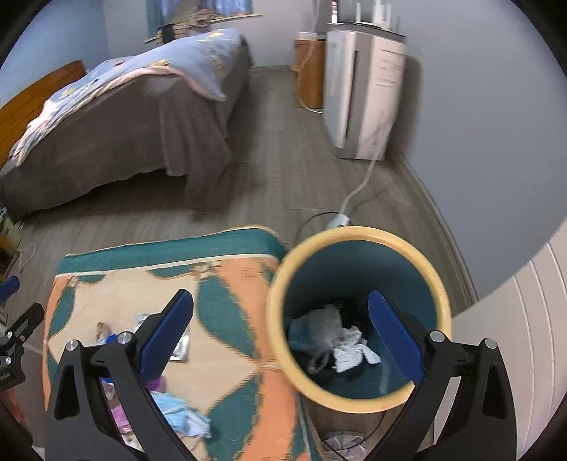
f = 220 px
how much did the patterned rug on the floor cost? i can't tell what the rug cost just from a photo.
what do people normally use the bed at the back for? it's normally used for sleeping or resting.
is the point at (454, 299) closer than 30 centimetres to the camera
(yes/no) No
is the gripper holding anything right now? nothing, it looks empty
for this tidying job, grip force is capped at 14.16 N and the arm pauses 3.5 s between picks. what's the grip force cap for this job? the grip force is capped at 14.16 N.
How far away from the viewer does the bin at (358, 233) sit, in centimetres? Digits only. 31
